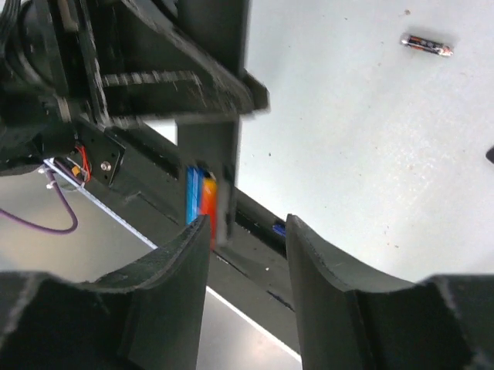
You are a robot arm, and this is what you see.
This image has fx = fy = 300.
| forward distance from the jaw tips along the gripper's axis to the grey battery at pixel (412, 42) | 188 mm |
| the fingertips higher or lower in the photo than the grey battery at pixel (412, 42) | lower |
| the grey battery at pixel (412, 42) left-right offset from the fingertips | right 146 mm |
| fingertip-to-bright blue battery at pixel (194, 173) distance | 51 mm |
